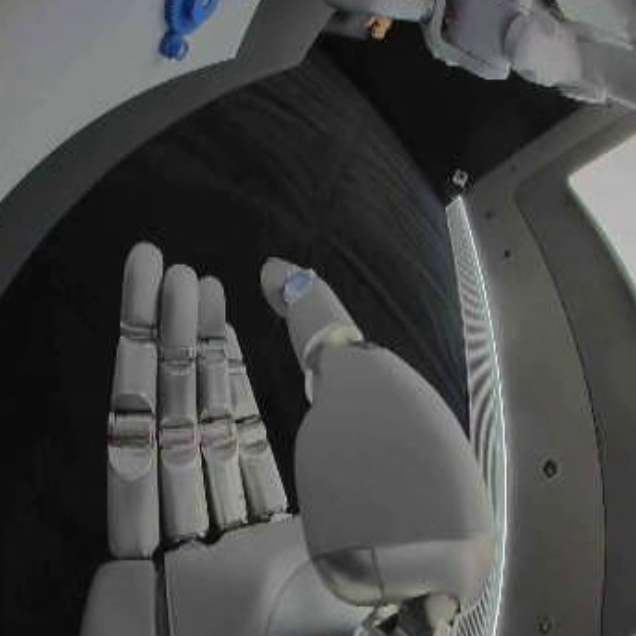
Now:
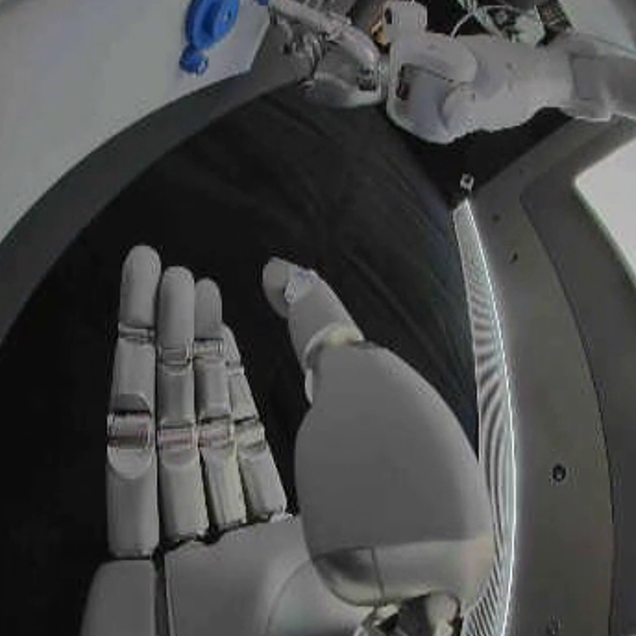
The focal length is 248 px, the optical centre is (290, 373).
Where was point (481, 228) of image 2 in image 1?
[474, 225]
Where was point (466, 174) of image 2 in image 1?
[460, 170]
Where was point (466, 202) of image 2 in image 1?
[459, 198]
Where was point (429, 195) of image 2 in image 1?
[423, 190]
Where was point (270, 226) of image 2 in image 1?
[260, 218]
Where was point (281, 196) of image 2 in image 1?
[272, 189]
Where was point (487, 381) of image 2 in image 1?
[478, 378]
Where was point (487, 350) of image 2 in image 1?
[479, 350]
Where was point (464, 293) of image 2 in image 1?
[457, 291]
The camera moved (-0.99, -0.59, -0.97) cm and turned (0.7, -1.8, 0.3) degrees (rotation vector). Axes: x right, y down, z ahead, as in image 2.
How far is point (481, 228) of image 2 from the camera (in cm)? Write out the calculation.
Match in image 1: (474, 225)
Lens distortion: too large to triangulate
Estimated depth ≈ 196.9 cm
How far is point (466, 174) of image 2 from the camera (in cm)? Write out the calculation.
Match in image 1: (460, 170)
Lens distortion: too large to triangulate
Estimated depth ≈ 206.1 cm
